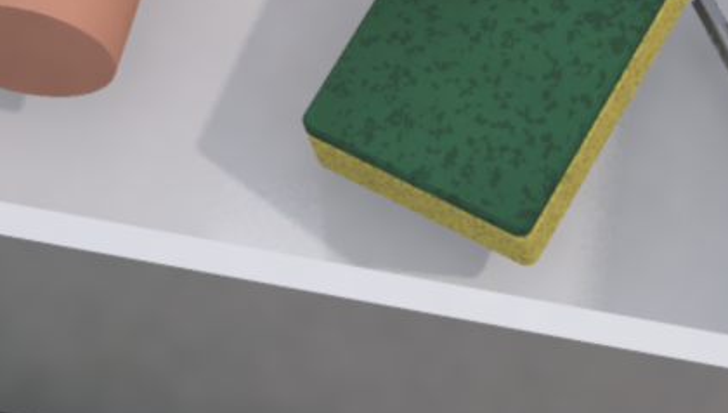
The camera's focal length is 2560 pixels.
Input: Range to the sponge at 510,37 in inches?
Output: 25.7 inches
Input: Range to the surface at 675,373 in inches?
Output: 21.5 inches
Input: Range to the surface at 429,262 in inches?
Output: 26.3 inches
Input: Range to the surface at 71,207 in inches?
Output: 26.2 inches
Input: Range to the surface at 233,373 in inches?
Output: 23.3 inches
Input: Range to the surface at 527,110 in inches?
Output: 25.4 inches
